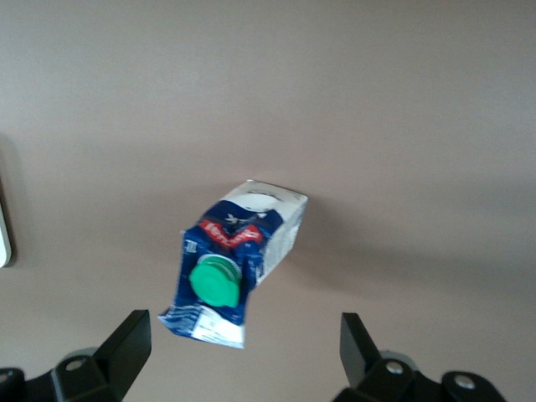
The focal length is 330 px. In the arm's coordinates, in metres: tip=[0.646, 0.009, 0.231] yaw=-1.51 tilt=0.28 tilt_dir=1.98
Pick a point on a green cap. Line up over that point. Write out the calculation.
Green cap: at (214, 278)
Spot straight below the gripper: (308, 214)
Offset right in the picture ≈ -0.033 m
Offset up in the picture ≈ 0.005 m (measured parallel to the ground, though from here the point appears below the landing spot)
Picture right, in the arm's axes = (cos(yaw), sin(yaw)) = (cos(-1.51), sin(-1.51)) = (0.061, -0.998)
Picture up, in the arm's axes = (-sin(yaw), cos(yaw)) = (0.998, 0.061)
Move = offset right × picture right + offset up × picture up = -0.033 × (0.061, -0.998) + 0.005 × (0.998, 0.061) = (0.003, 0.033) m
Target = tip + move = (0.646, 0.009) + (0.003, 0.033) = (0.649, 0.042) m
Length of the move = √(0.003² + 0.033²) = 0.033 m
Lined up before the move (within 0.02 m)? 0.033 ≥ 0.02, so no
